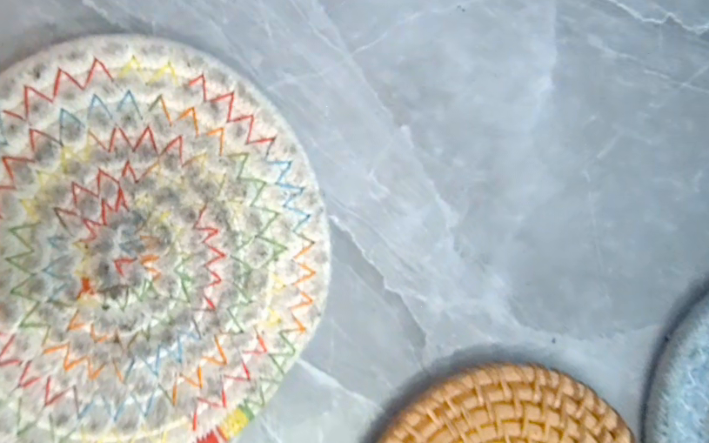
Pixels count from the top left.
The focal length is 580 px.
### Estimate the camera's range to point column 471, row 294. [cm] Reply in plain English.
Looking through the camera, point column 471, row 294 is about 19.0 centimeters away.

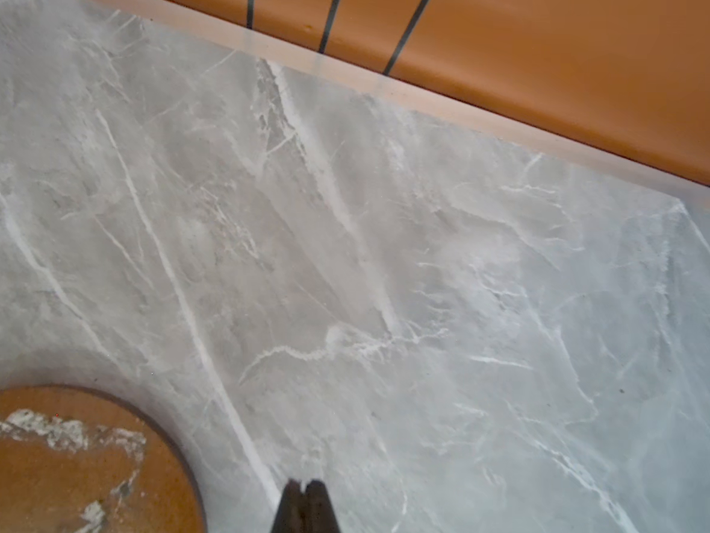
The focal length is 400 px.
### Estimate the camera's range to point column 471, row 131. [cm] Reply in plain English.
Looking through the camera, point column 471, row 131 is about 19.8 centimeters away.

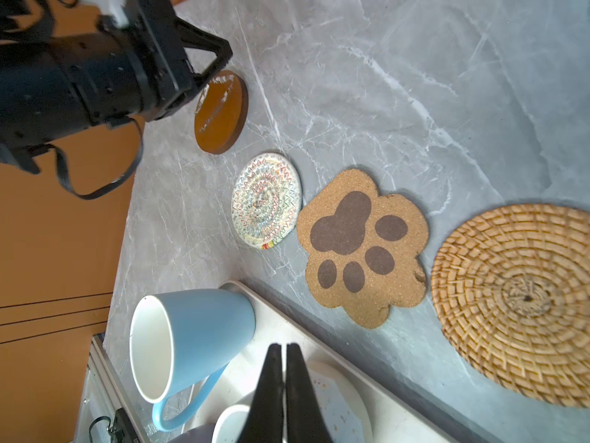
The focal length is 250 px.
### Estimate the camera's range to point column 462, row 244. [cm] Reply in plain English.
Looking through the camera, point column 462, row 244 is about 17.5 centimeters away.

